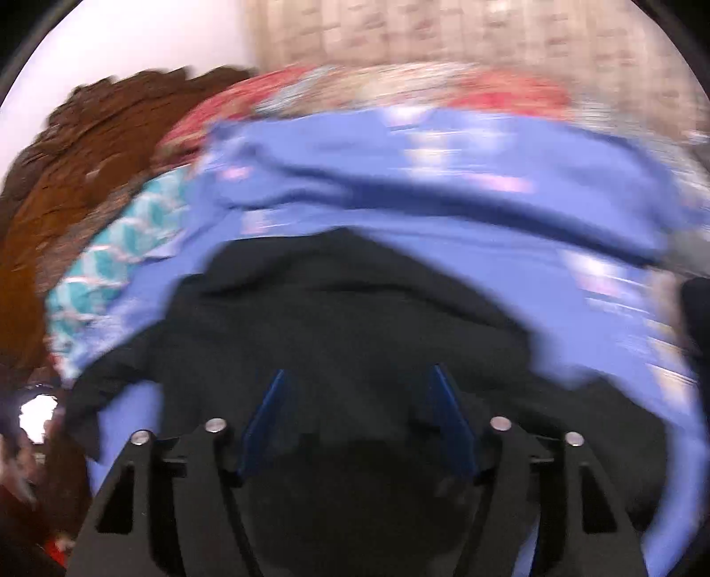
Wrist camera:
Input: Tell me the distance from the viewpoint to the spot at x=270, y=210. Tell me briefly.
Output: 47.7 cm, roughly.
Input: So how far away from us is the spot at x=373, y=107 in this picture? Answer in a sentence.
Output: The camera is 43.7 cm from the spot at x=373, y=107.
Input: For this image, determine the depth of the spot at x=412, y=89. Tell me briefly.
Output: 41.7 cm, roughly.
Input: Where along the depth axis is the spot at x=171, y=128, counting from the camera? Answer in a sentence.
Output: I'd estimate 60.3 cm.
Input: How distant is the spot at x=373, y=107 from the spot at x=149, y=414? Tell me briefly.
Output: About 63.5 cm.
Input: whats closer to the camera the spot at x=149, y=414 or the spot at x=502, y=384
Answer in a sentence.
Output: The spot at x=502, y=384 is nearer.
